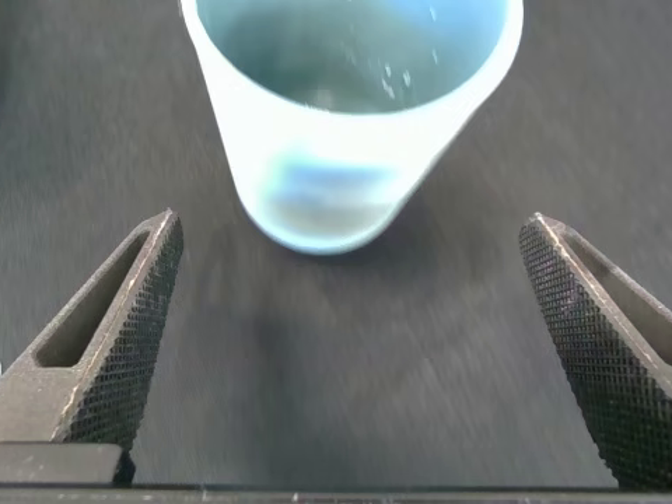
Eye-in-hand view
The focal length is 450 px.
Distance from the surface at (434, 213) to the surface at (671, 245)? Tell me briefly.
=> 9.6 centimeters
Next: the surface at (329, 200) or the surface at (671, 245), which is closer to the camera? Tell me briefly.
=> It's the surface at (329, 200).
The surface at (198, 21): how much farther than the surface at (121, 461)? Tell me briefly.
=> Approximately 2.2 centimeters.
In this picture, how far from the camera is the surface at (434, 213)? Tell me briefly.
=> I'd estimate 18.4 centimeters.
Between the surface at (121, 461) and the surface at (198, 21), how far is it? Tell me briefly.
=> 7.6 centimeters
How far would I have to move to get from the surface at (329, 200) to the surface at (262, 437) in a straight line? Tell me briefly.
=> 8.8 centimeters or so.
Given 30 centimeters, is the surface at (262, 437) nearer the camera than that?
=> yep
